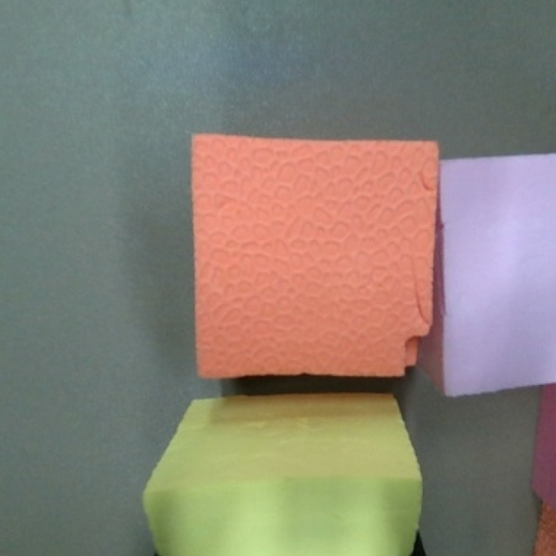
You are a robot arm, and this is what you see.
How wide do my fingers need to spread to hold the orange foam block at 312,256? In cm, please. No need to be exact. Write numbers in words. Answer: six centimetres
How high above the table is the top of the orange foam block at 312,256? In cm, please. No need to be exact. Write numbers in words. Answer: six centimetres
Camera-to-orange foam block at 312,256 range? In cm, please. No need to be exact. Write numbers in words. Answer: fourteen centimetres
